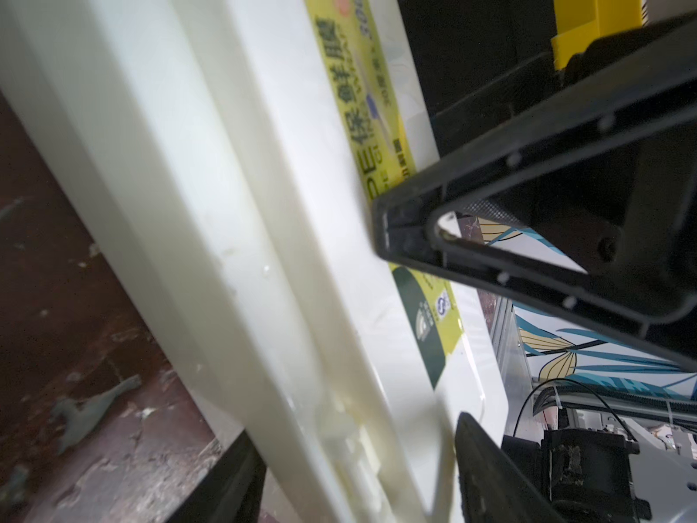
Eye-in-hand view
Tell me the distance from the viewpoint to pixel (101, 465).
Its depth is about 4.0 inches.
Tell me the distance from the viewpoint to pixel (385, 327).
Its depth is about 3.0 inches.
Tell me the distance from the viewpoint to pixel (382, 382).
Its depth is about 2.9 inches.
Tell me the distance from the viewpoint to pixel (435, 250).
Its depth is about 2.9 inches.
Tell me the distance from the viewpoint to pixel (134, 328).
Its depth is about 4.4 inches.
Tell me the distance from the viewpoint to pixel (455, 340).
Its depth is about 4.0 inches.
